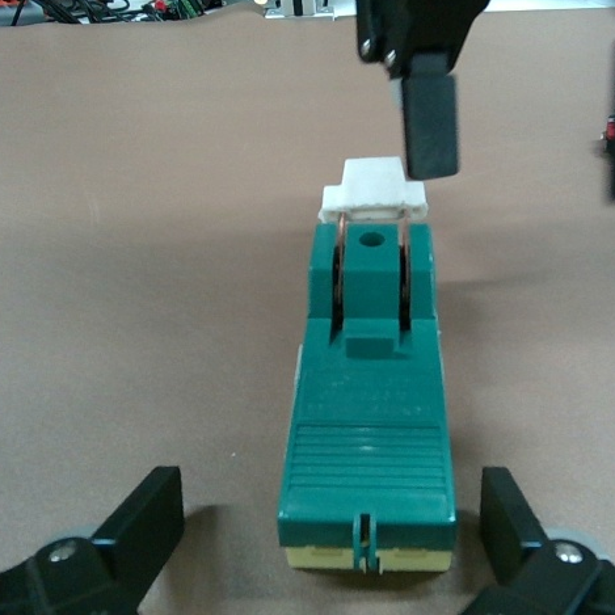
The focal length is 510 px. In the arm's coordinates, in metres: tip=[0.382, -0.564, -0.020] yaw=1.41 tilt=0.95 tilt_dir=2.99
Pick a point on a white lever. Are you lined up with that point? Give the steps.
White lever: at (374, 189)
Going straight down, the gripper lands at: (331, 498)
Gap right in the picture: about 0.016 m
Gap up in the picture: about 0.088 m
Picture right, in the arm's axes = (cos(yaw), sin(yaw)) = (cos(1.41), sin(1.41)) = (0.160, 0.987)
Picture up, in the arm's axes = (-sin(yaw), cos(yaw)) = (-0.987, 0.160)
Move = gap right * picture right + gap up * picture up = 0.016 * (0.160, 0.987) + 0.088 * (-0.987, 0.160) = (-0.084, 0.030) m
Goal = tip + move = (0.382, -0.564) + (-0.084, 0.030) = (0.298, -0.534) m
Length of the move = sqrt((-0.084)^2 + 0.030^2) = 0.089 m
Lined up (within 0.02 m)? 0.089 >= 0.02, so no
